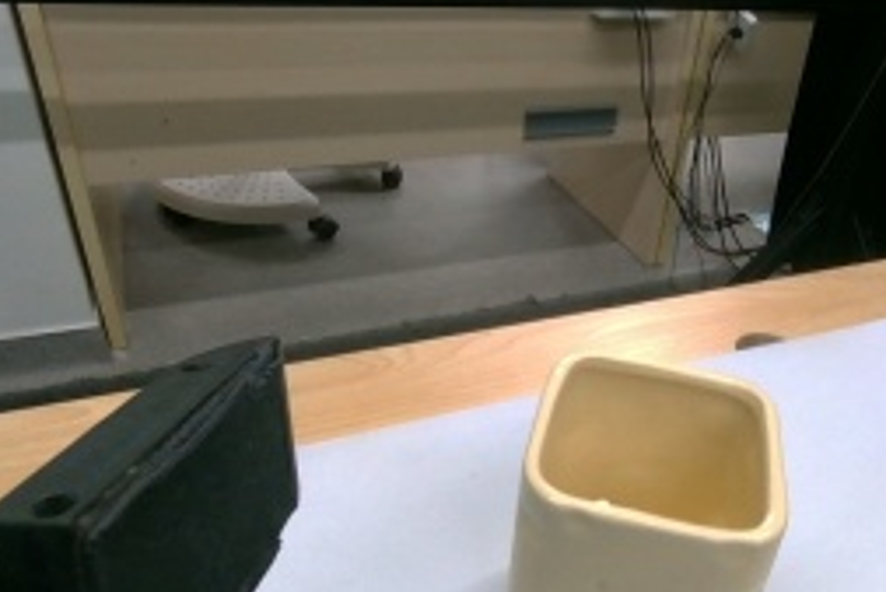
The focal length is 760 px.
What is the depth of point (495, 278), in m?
1.755
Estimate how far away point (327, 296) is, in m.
1.616
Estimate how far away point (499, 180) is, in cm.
220.8
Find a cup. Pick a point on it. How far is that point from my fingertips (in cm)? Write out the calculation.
Where the fingertips would meet: pixel (625, 369), depth ≈ 11.4 cm
Cup: pixel (646, 562), depth ≈ 22.6 cm
Ahead = object depth − fingertip depth = 22.6 − 11.4 = 11.2 cm
Right of the fingertips ≈ 1.6 cm
Down from the fingertips ≈ 6.5 cm
Distance = √(ahead² + right² + down²) = √(11.2² + 1.6² + 6.5²) = 13.0 cm
